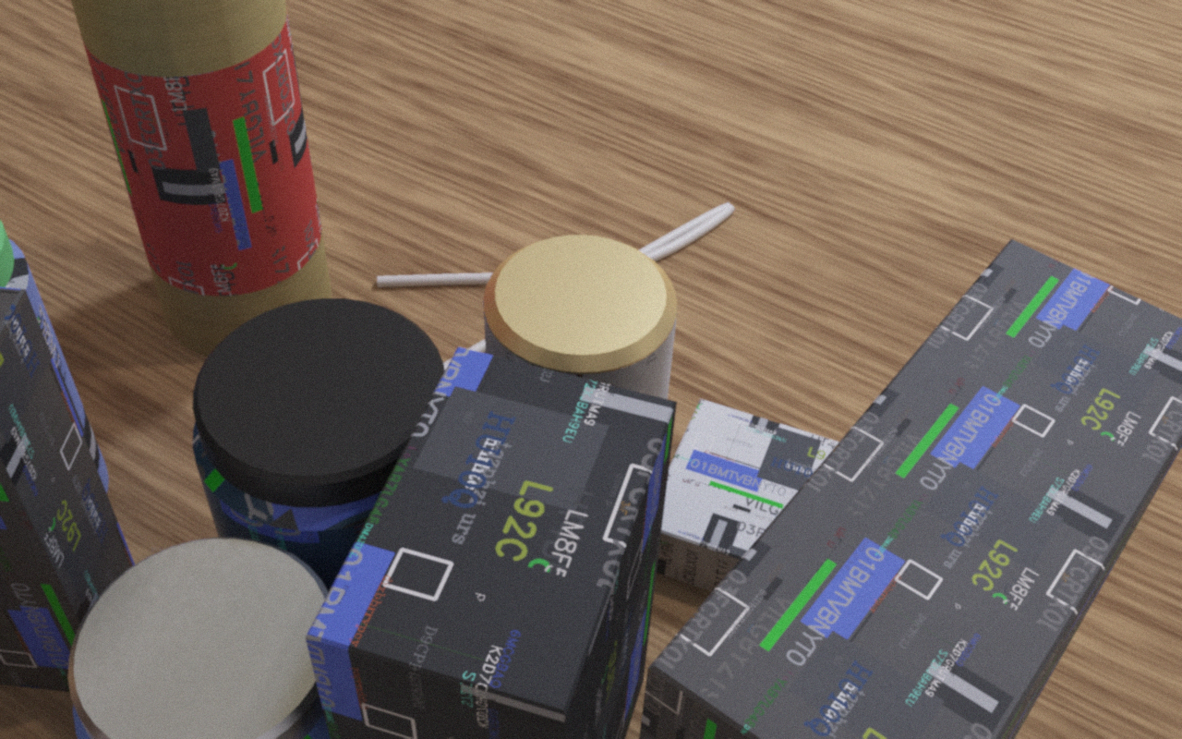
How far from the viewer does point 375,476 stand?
0.390 metres

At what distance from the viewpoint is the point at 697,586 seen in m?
0.510

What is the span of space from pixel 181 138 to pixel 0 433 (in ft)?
0.536

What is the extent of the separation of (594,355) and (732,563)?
0.373 feet

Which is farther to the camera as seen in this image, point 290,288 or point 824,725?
point 290,288

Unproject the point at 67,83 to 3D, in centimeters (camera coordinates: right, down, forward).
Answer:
(-28.5, -15.6, 71.7)

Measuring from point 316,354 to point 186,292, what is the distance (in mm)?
166

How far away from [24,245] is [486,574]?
0.406 metres

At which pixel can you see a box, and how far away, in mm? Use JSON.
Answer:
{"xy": [502, 564], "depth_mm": 328}

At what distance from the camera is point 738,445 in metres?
0.523

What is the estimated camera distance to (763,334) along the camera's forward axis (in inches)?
23.81

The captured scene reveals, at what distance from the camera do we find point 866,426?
28.1cm

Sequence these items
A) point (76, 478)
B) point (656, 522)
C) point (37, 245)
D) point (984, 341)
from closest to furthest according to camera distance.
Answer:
point (984, 341) < point (656, 522) < point (76, 478) < point (37, 245)

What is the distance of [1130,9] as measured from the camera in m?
0.800

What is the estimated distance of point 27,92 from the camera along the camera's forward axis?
71.1 cm

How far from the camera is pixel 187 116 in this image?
1.596ft

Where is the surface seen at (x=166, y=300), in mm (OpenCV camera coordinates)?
(-184, -30, 572)

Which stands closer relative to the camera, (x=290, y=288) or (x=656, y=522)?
(x=656, y=522)
